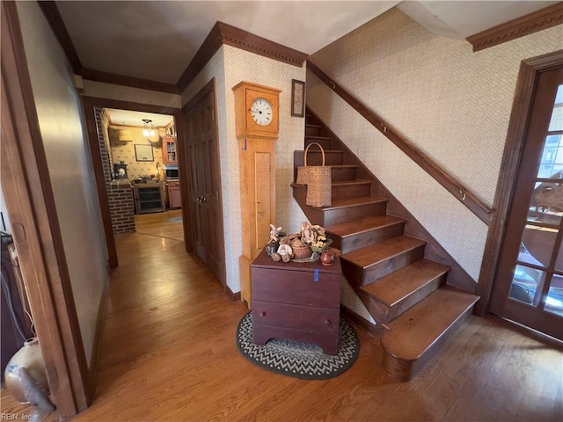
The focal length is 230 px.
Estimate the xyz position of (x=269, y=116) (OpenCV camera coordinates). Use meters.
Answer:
(-0.09, -0.74, 1.80)

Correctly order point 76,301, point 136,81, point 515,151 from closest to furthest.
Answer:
1. point 76,301
2. point 515,151
3. point 136,81

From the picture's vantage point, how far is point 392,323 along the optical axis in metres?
1.66

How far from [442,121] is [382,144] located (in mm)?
568

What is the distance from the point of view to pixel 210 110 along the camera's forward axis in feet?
7.00

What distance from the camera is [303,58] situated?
6.95 feet

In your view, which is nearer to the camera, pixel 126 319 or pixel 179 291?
pixel 126 319

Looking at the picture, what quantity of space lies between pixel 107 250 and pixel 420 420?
3390 millimetres

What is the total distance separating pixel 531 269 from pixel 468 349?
807 mm

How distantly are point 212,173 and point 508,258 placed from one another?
267 cm

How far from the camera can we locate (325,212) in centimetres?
204

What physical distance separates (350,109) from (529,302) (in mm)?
2414

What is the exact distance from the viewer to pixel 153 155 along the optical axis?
6.74 metres

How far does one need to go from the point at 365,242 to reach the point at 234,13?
78.8 inches

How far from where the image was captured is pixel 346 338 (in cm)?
171

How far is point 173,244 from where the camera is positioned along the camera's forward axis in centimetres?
377

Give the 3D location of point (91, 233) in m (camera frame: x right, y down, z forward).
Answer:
(-1.70, 0.20, 2.05)

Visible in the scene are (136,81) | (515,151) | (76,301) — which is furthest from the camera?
(136,81)

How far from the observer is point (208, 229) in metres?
2.72

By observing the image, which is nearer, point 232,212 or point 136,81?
point 232,212

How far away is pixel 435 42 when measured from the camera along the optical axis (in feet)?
6.61

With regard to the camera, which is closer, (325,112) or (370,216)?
(370,216)

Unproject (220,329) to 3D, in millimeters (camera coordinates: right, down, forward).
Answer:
(-485, 938, 1818)
